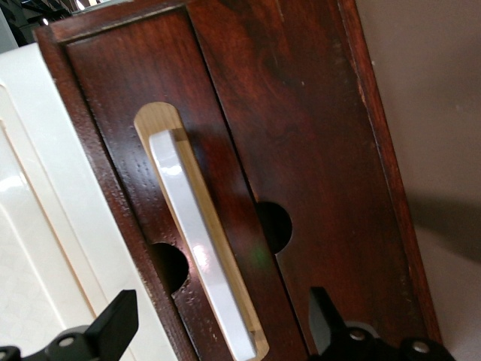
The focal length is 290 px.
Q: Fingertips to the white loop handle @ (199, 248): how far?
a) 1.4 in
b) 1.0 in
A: b)
